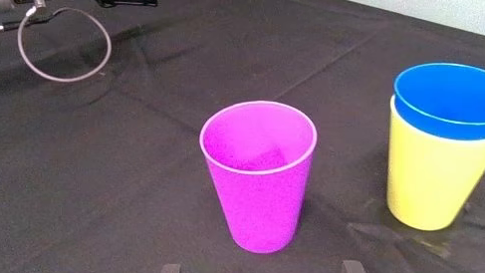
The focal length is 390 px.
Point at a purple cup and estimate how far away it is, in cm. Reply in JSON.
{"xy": [258, 143], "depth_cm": 25.2}
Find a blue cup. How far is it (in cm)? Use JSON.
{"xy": [450, 101], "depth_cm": 24.4}
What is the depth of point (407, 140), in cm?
21.8
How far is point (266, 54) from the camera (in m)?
0.46
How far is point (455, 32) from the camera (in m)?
0.47
